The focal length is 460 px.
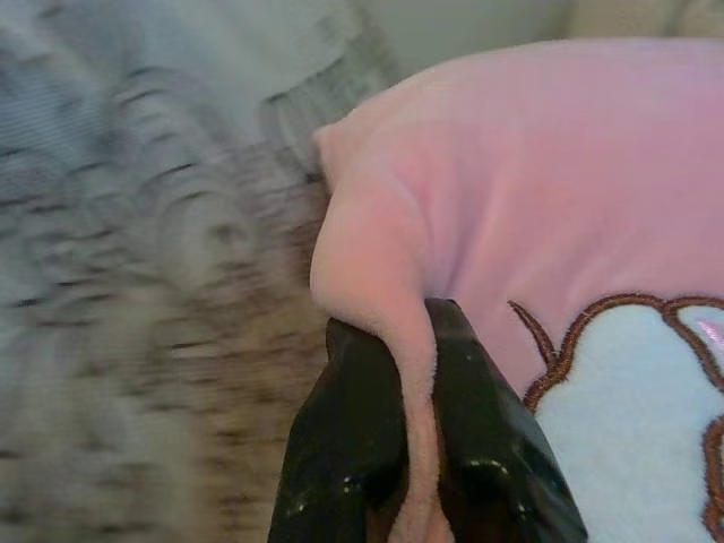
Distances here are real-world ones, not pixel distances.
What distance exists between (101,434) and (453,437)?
0.104 m

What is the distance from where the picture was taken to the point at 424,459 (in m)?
0.061

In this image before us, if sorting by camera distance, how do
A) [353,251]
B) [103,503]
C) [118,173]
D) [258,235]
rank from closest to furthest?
[353,251]
[103,503]
[118,173]
[258,235]

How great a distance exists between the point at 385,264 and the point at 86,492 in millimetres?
96

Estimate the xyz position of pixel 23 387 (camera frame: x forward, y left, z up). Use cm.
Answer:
(11.0, 8.2, -2.7)

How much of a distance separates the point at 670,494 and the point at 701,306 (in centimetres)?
4.9

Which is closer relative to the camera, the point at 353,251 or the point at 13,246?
the point at 353,251

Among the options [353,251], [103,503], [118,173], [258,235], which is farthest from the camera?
[258,235]

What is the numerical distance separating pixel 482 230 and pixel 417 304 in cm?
4.3

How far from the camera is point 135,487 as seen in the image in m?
0.122

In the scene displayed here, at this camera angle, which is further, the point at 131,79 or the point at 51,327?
the point at 131,79

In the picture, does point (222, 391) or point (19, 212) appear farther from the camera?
point (222, 391)

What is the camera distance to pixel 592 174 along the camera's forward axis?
0.391ft

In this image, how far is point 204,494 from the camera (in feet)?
0.451

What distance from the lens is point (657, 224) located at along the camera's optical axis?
11.6cm

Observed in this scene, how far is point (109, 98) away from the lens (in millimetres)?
171

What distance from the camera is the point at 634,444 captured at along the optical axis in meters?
0.087

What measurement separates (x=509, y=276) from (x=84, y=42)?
0.578 feet

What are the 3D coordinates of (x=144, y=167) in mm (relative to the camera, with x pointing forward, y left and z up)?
(173, 84, 40)

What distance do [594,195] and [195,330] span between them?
5.27 inches

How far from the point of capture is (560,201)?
11.5cm

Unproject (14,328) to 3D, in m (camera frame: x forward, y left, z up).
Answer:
(0.113, 0.087, -0.014)

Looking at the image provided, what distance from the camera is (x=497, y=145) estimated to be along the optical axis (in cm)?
11.9
